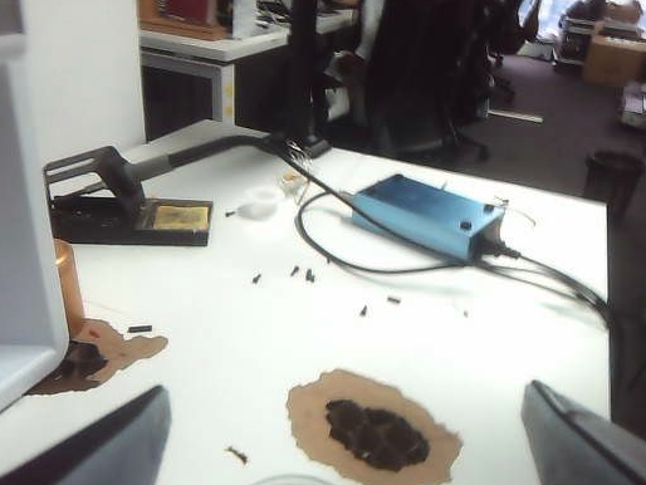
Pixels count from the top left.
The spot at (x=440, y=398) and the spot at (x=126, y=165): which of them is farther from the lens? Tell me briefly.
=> The more distant is the spot at (x=126, y=165).
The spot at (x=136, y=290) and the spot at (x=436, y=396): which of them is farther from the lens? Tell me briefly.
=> The more distant is the spot at (x=136, y=290).
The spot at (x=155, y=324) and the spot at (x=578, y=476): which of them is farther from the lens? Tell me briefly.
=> The more distant is the spot at (x=155, y=324).
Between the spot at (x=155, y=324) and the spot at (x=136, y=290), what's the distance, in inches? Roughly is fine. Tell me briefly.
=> About 2 inches.
